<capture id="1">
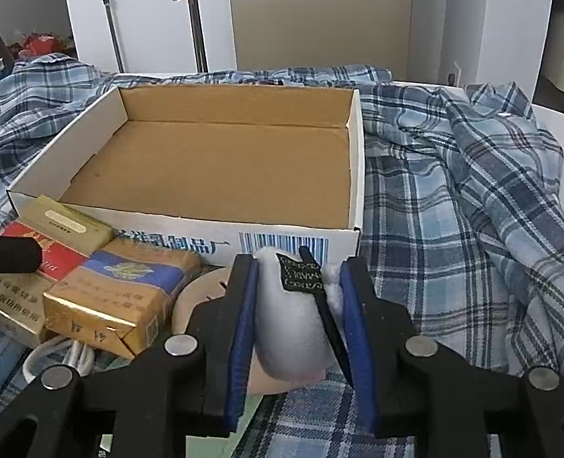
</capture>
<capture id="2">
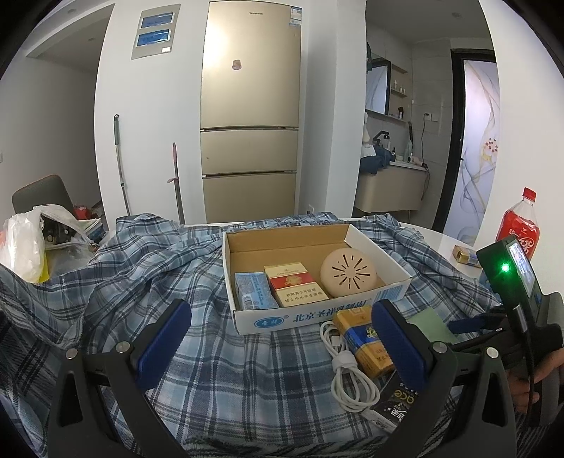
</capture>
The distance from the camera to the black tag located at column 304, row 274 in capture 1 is 4.6 in.
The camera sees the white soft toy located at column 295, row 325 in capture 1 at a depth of 4.2 in.
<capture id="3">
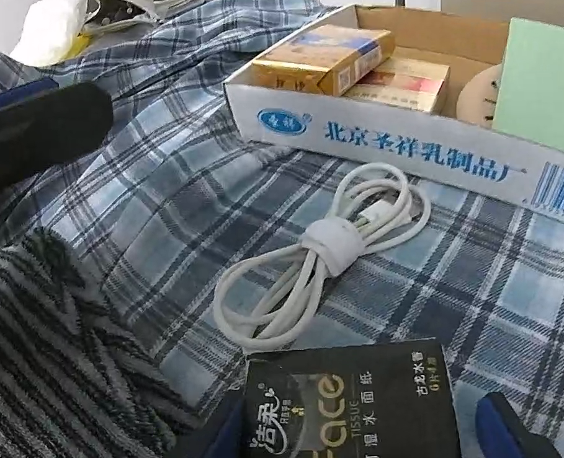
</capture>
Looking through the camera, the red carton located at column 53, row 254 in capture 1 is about 8.0 in away.
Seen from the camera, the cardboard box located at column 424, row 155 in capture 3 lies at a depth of 6.7 in.
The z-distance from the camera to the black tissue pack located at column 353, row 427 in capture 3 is 3.6 in.
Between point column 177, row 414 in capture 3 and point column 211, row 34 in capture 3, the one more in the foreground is point column 177, row 414 in capture 3.
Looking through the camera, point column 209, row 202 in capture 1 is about 11.7 in away.
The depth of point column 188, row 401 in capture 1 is 2.7 in.
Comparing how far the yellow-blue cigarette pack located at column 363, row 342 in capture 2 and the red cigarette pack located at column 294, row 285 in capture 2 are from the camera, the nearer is the yellow-blue cigarette pack.
